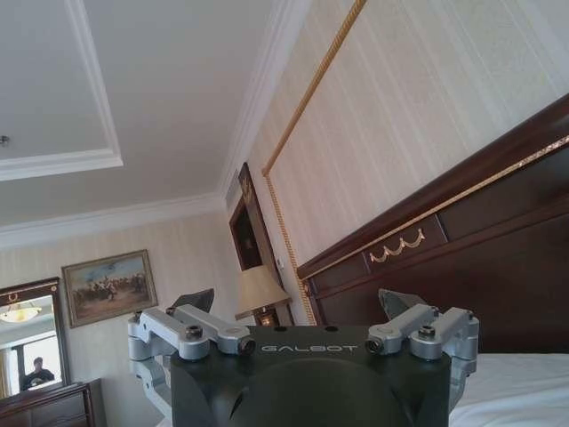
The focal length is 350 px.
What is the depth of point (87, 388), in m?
2.788
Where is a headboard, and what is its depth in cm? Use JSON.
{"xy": [462, 240], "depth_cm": 107.2}
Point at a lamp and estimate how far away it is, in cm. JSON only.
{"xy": [260, 292], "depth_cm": 250.3}
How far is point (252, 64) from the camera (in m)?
2.315
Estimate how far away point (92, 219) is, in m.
3.689
